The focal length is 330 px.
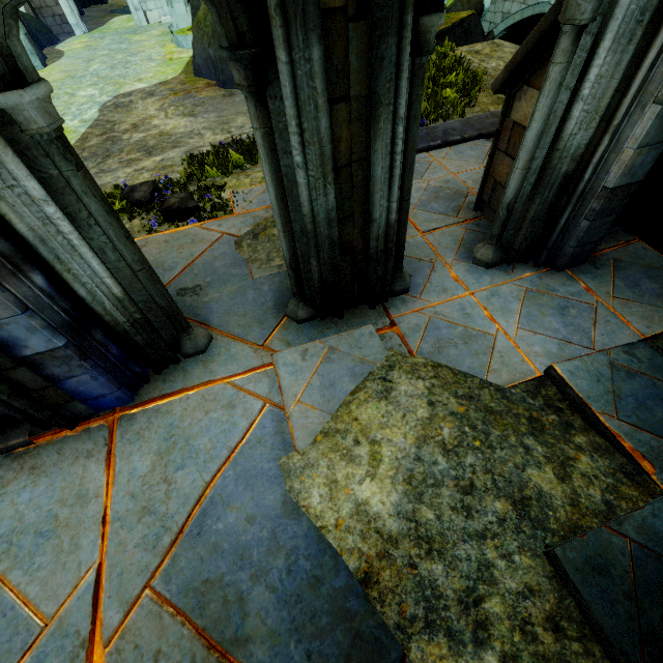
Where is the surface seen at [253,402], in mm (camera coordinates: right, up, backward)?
(-690, -626, -2924)

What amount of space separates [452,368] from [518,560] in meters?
1.49

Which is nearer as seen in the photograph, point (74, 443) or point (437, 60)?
point (74, 443)

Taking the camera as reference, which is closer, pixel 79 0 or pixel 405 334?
pixel 405 334

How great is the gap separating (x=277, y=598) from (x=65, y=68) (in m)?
18.5

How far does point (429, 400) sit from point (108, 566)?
2547 millimetres

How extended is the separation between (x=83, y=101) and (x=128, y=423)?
12.0 meters

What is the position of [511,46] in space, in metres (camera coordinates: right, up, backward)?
(4.25, 6.75, -7.84)

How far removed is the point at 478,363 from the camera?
119 inches

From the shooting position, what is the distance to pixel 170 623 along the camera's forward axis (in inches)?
80.6

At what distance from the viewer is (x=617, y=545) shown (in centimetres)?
183

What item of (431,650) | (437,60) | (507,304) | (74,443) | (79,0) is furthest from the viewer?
(79,0)

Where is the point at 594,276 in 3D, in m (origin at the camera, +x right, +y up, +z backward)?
(2.80, 0.59, -3.54)

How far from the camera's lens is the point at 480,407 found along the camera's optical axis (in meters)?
2.60

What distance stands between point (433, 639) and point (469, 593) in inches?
12.9

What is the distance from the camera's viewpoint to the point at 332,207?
2.42 metres

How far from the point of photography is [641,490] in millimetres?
2141

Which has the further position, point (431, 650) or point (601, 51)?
point (601, 51)

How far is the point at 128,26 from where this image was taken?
58.1 ft

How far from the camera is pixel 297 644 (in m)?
1.94

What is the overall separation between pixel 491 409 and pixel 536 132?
7.51 feet

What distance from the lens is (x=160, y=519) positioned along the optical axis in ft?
7.90

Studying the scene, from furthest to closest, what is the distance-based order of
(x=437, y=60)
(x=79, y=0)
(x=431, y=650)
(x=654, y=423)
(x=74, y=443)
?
(x=79, y=0) > (x=437, y=60) > (x=74, y=443) > (x=654, y=423) > (x=431, y=650)
